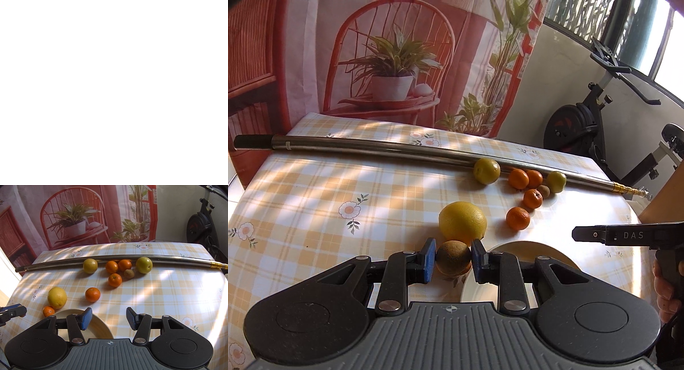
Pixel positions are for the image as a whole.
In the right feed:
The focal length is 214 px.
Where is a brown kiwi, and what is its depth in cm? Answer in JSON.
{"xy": [454, 258], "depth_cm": 13.3}
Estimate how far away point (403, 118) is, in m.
0.691
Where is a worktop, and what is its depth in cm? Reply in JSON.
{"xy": [314, 205], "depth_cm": 25.6}
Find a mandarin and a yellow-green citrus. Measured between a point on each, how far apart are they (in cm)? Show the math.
Mandarin: at (518, 218), depth ≈ 30.3 cm
Yellow-green citrus: at (486, 171), depth ≈ 35.7 cm
Offset across the image ≈ 8.4 cm
Depth offset = 35.7 - 30.3 = 5.4 cm
Total distance = √(offset across the image² + depth offset²) = √(8.4² + 5.4²) = 10.0 cm
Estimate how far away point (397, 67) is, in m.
0.544
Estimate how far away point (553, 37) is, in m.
1.058
